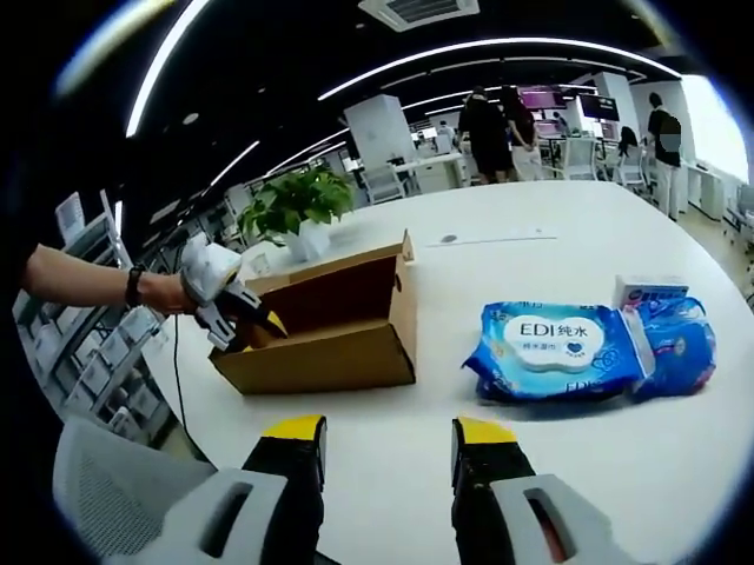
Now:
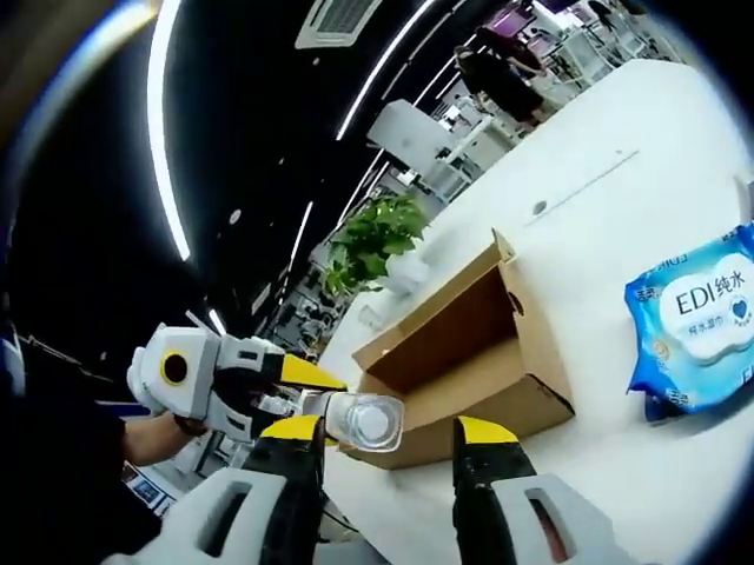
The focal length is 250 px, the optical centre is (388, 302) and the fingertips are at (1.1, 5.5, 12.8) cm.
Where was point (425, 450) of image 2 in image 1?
[282, 374]
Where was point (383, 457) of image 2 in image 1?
[241, 373]
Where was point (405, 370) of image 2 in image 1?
[282, 310]
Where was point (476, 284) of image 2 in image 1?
[372, 262]
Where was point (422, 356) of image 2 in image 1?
[300, 302]
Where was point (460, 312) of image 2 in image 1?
[348, 279]
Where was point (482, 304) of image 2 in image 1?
[369, 279]
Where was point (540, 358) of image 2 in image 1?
[402, 325]
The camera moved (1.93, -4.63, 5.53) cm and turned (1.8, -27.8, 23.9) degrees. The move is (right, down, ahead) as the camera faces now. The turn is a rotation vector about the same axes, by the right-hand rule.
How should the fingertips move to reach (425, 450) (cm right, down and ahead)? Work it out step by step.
Same point in image 1: (282, 374)
Lens distortion: too large to triangulate
Depth ~ 23.3 cm
Right of the camera ~ 4.0 cm
Down from the camera ~ 15.9 cm
Offset = (right, down, depth) - fingertips = (4.0, 15.9, 23.3) - (1.1, 5.5, 12.8) = (2.9, 10.4, 10.5) cm
Between the fingers? no
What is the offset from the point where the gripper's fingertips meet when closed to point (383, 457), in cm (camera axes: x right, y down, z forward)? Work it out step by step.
Same point in image 1: (241, 373)
Lens distortion: too large to triangulate
Depth ~ 27.7 cm
Right of the camera ~ -0.7 cm
Down from the camera ~ 20.0 cm
Offset = (right, down, depth) - fingertips = (-0.7, 20.0, 27.7) - (1.1, 5.5, 12.8) = (-1.8, 14.5, 14.9) cm
Between the fingers? no
